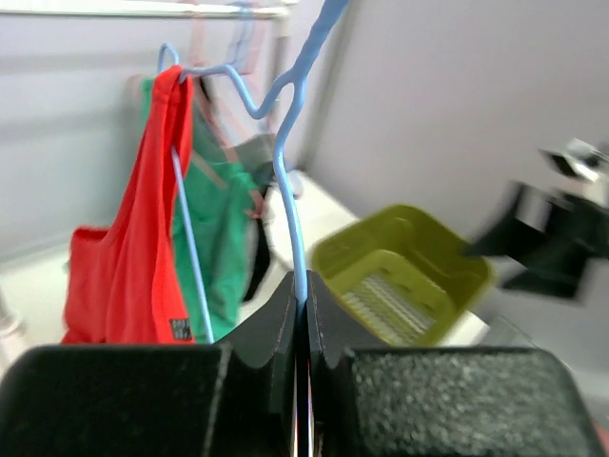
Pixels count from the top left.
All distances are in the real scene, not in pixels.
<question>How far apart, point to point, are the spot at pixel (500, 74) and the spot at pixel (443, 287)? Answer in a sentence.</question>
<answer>In the real scene, the spot at pixel (500, 74) and the spot at pixel (443, 287) are separated by 48.2 cm, point to point.</answer>
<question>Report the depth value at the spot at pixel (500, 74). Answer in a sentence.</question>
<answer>Relative to the camera, the spot at pixel (500, 74) sits at a depth of 75.9 cm.</answer>
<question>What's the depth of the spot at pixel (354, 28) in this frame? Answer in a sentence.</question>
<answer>Seen from the camera, the spot at pixel (354, 28) lies at a depth of 95.7 cm.</answer>
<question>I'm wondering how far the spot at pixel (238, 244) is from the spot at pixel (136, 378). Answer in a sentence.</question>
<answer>The spot at pixel (136, 378) and the spot at pixel (238, 244) sit about 58.3 cm from each other.</answer>
